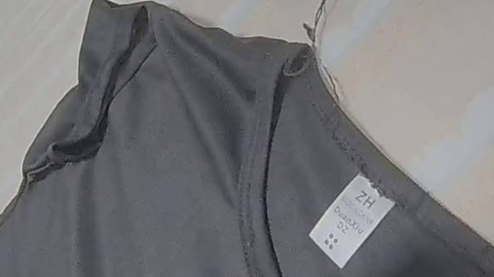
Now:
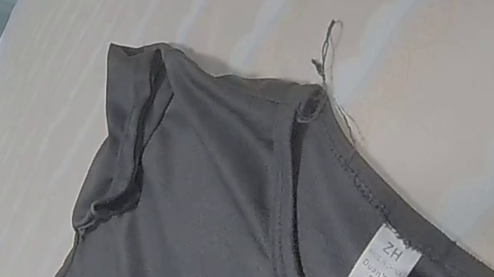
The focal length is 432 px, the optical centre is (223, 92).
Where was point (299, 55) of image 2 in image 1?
[291, 19]
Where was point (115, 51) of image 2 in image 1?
[99, 3]
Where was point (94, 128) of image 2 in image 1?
[61, 78]
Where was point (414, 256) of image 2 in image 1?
[386, 205]
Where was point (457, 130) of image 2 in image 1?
[438, 95]
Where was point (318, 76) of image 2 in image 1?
[308, 38]
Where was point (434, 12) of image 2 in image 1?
out of view
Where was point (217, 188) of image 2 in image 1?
[187, 138]
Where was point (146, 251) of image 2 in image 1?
[100, 198]
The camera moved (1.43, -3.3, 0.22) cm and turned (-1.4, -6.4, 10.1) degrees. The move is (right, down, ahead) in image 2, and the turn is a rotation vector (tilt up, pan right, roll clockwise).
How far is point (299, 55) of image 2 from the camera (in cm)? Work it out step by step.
Match in image 1: (291, 19)
Lens distortion: small
Corrected for the turn = (291, 19) rotated by (1.4, 6.4, -10.1) degrees = (326, -9)
Parallax in y = -9 − 55 = -64 px
Pixels from centre = -9 − 92 = -101 px
Depth = (focal length × move down − pixels from centre × move ahead) / parallax = (432 × (-3.3) − (-101) × 0.22) / (-64) = (-1425.6 − (-22.22)) / (-64) = -1403.38 / (-64) = 21.9 cm
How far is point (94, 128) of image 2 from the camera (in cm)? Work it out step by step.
Match in image 1: (61, 78)
Lens distortion: too large to triangulate
Depth ≈ 41.7 cm
